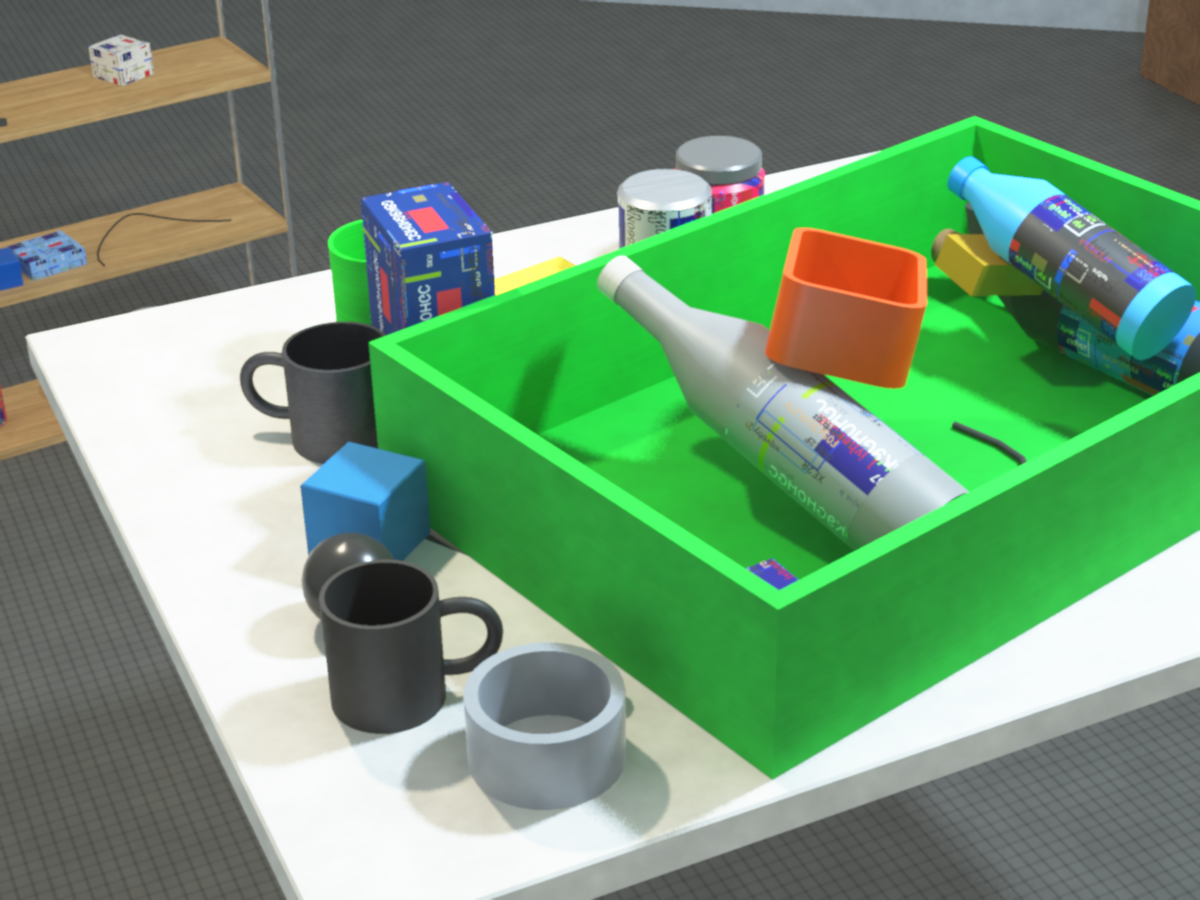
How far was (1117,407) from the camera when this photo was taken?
1.491 m

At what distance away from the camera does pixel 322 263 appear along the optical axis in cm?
342.8

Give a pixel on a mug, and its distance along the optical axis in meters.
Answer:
(395, 656), 1.163 meters

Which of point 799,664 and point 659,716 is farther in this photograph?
point 659,716

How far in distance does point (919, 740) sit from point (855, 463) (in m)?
0.190

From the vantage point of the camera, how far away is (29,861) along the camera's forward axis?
218.6 cm

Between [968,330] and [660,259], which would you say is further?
[968,330]

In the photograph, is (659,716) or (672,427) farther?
(672,427)

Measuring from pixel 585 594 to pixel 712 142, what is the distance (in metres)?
0.545

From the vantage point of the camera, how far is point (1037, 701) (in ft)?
3.955

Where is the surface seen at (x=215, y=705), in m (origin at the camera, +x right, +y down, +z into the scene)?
(-0.232, 0.154, 1.217)

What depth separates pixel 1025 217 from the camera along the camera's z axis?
145.3 centimetres

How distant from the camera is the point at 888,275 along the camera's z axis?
4.685 ft

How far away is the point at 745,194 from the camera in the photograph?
63.91 inches

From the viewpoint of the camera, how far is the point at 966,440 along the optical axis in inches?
57.31

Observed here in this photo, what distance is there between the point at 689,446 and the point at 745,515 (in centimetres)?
9.8

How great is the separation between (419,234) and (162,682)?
1216mm

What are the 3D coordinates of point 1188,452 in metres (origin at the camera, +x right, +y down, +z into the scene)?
(0.381, 0.002, 1.304)
